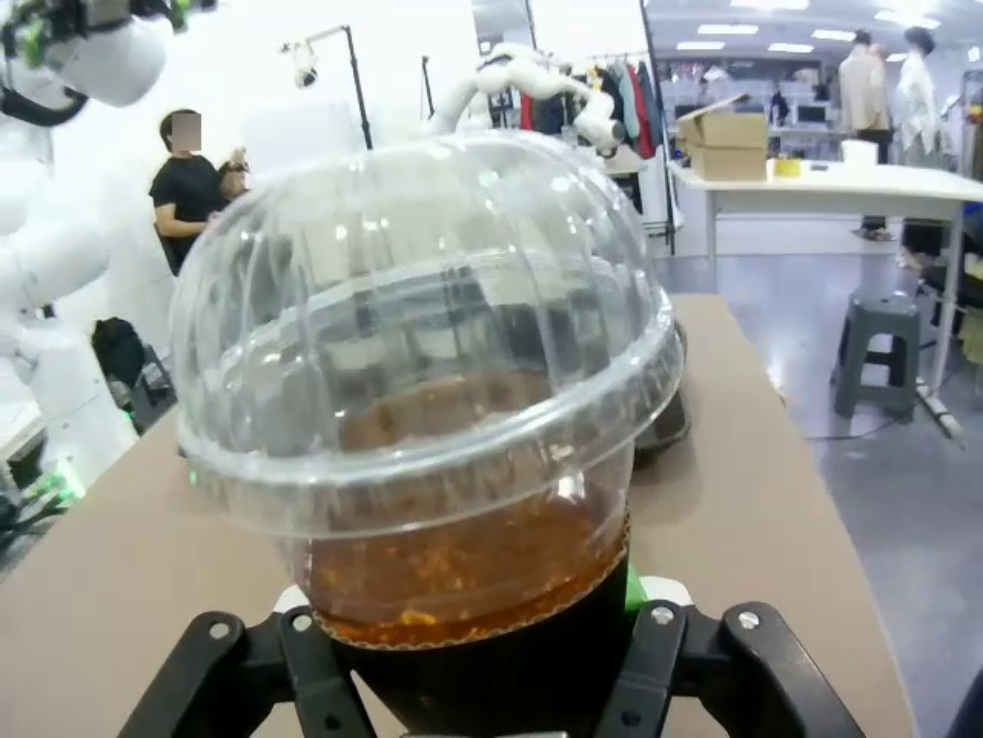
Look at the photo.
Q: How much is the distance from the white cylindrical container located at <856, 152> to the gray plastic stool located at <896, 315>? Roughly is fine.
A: Just about 0.57 meters.
